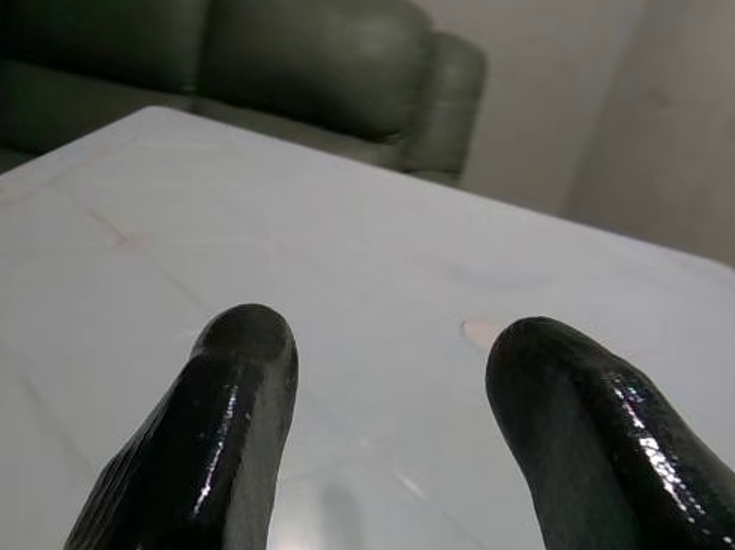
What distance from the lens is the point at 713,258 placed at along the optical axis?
3.229ft

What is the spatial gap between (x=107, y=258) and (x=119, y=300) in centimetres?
5.6

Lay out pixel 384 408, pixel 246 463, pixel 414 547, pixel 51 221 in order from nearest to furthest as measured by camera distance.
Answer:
pixel 246 463
pixel 414 547
pixel 384 408
pixel 51 221

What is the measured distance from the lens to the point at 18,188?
47.5 centimetres

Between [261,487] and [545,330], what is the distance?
0.158ft

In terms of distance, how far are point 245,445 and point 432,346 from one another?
354 millimetres

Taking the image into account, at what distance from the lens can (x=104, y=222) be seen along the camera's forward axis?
0.46m

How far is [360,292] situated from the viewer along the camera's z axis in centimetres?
45.8

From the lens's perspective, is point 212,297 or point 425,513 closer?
point 425,513

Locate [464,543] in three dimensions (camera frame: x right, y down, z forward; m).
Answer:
(0.042, 0.116, 0.260)

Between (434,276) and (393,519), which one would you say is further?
(434,276)

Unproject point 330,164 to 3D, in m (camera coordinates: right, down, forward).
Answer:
(-0.054, -0.165, 0.912)

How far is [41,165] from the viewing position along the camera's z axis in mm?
531

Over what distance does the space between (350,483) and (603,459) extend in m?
0.23

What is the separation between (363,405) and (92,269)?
0.20m

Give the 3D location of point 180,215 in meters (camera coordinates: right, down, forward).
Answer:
(-0.156, -0.050, 0.506)

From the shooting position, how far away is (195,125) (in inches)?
35.86

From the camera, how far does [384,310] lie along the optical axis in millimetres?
442

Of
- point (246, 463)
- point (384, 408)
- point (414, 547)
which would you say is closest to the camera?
point (246, 463)

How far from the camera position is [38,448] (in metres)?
0.24

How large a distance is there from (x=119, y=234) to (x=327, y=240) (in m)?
0.18

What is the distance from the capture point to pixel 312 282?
1.490ft

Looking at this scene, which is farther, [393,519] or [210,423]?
[393,519]
